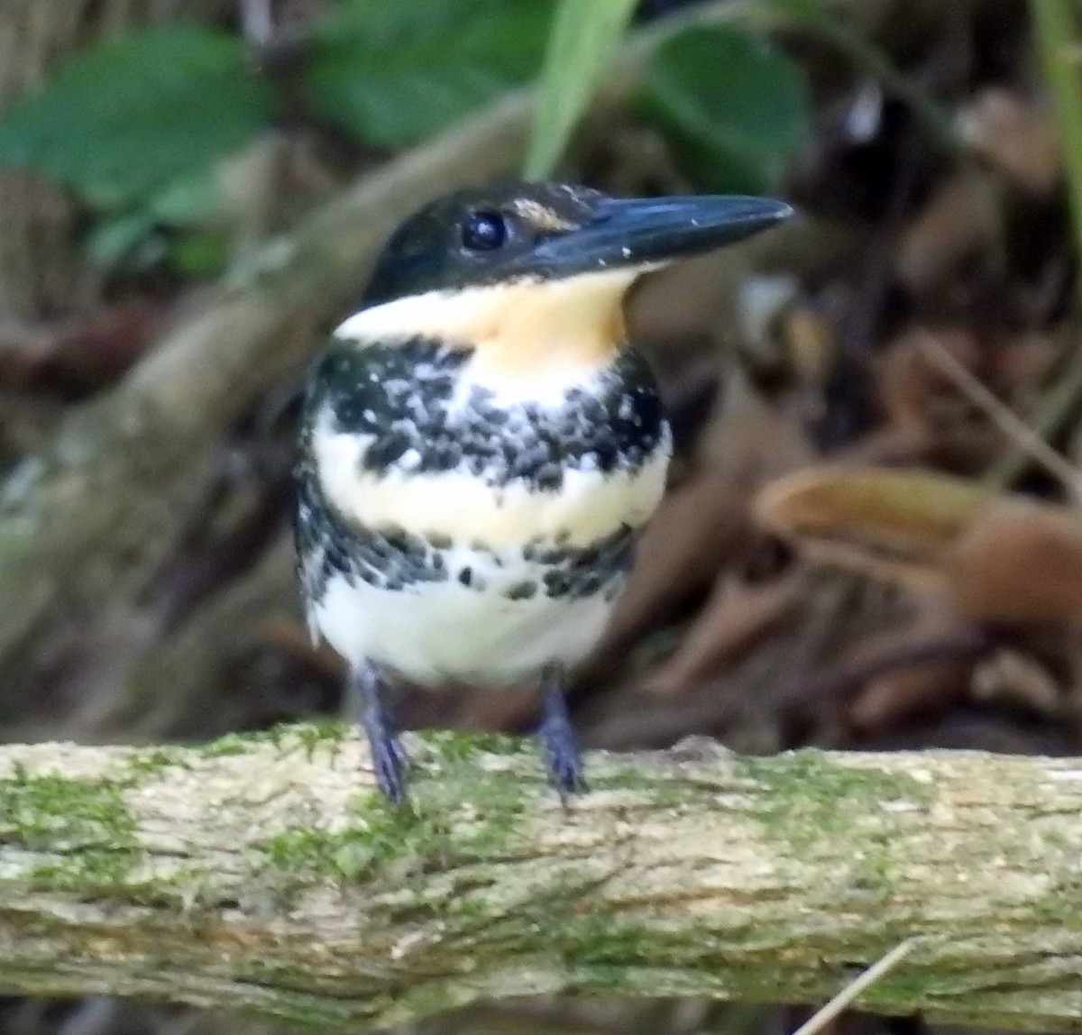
the dry brown leaf @ (872, 518) depth from viewpoint: 54 cm.
